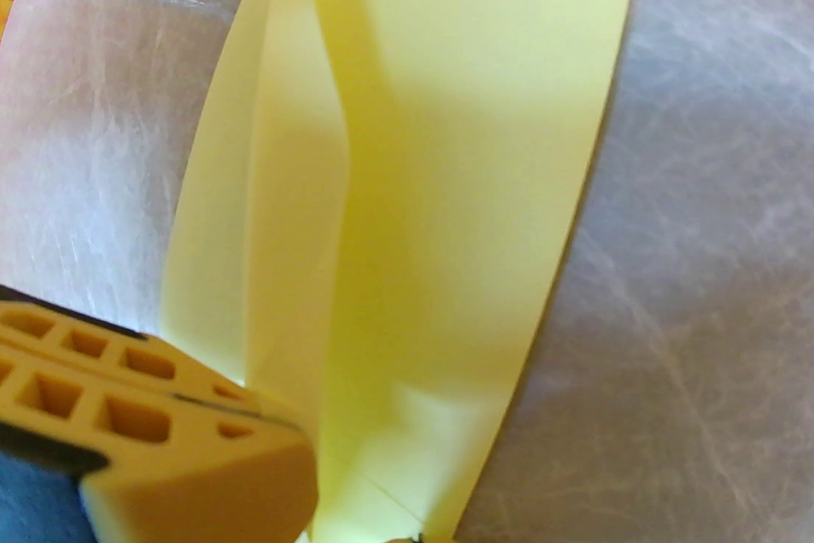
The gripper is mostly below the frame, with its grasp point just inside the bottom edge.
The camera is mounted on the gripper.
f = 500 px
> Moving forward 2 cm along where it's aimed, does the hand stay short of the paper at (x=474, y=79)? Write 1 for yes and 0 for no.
1
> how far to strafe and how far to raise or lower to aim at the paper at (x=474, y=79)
Jog 1.0 cm to the right and 8.2 cm up.
